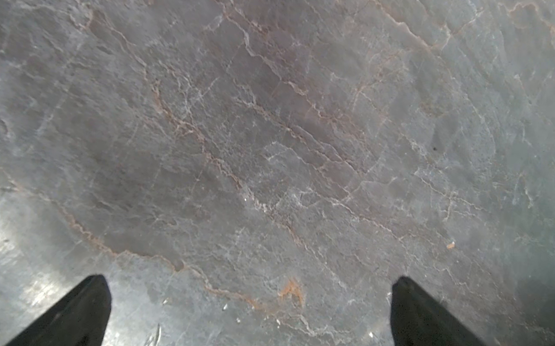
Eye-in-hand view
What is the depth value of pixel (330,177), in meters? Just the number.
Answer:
0.181
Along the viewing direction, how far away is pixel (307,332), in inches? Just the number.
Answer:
7.4
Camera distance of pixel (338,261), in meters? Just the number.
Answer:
0.193
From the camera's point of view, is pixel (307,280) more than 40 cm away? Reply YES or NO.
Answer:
NO
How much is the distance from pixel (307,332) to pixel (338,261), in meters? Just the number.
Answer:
0.044
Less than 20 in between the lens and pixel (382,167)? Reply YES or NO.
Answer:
YES
